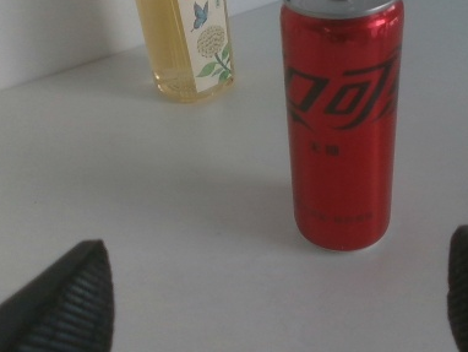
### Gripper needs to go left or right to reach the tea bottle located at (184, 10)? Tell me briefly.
Left, judging by the image.

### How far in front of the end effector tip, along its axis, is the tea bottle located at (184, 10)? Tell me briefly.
Around 0.322 metres forward.

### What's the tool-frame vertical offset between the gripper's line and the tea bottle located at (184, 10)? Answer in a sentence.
You need 0.007 metres up.

